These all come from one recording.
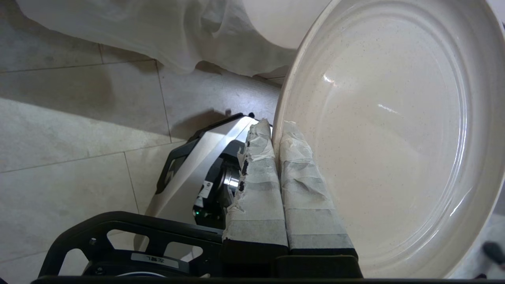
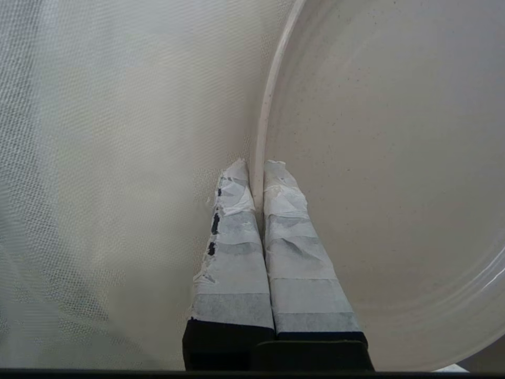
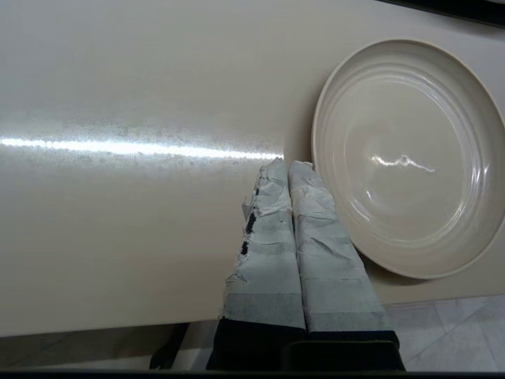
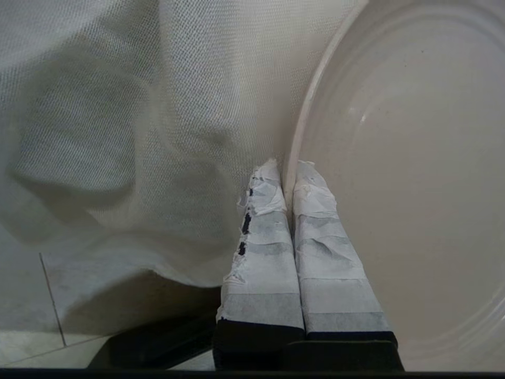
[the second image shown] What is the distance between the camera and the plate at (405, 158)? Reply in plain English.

19 cm.

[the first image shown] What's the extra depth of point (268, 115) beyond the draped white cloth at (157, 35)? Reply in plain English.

Approximately 56 cm.

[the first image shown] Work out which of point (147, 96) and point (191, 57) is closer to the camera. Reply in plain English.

That's point (191, 57).

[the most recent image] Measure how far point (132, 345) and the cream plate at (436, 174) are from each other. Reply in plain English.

Estimated: 50 cm.

